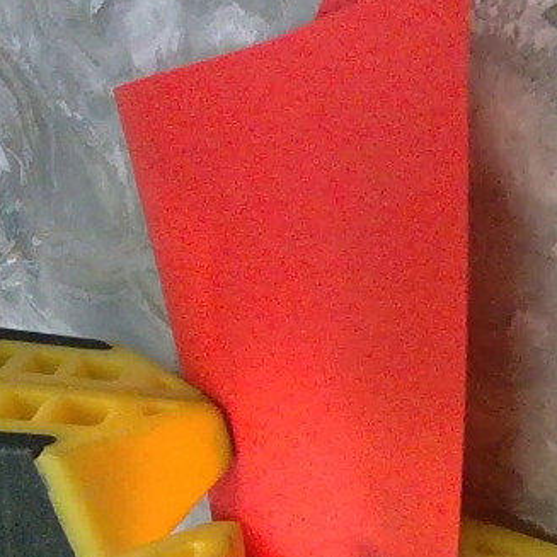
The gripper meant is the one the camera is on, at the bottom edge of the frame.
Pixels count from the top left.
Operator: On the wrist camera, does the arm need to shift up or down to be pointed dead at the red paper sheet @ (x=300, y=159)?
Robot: up
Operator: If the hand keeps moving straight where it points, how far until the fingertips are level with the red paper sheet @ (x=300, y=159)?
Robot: 2.5 cm
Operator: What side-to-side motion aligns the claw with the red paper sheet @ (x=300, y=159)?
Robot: left: 0.5 cm
